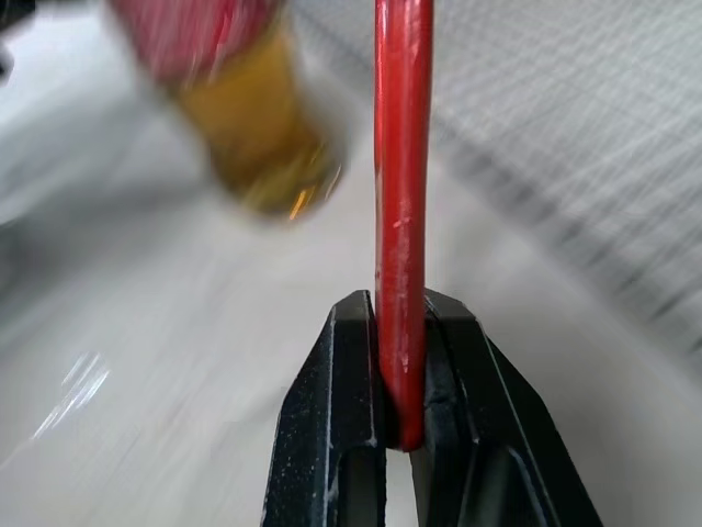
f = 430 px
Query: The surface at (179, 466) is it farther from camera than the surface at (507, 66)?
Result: Nope.
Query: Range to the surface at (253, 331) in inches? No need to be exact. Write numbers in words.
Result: Six inches.
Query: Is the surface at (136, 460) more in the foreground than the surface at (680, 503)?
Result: Nope.
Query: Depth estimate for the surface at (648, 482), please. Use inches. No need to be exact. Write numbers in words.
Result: Four inches.
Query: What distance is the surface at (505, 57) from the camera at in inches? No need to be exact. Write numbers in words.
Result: Nine inches.
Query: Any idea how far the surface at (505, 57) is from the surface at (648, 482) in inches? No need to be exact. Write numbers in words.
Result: Eight inches.
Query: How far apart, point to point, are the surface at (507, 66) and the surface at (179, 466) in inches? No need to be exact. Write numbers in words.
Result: Nine inches.
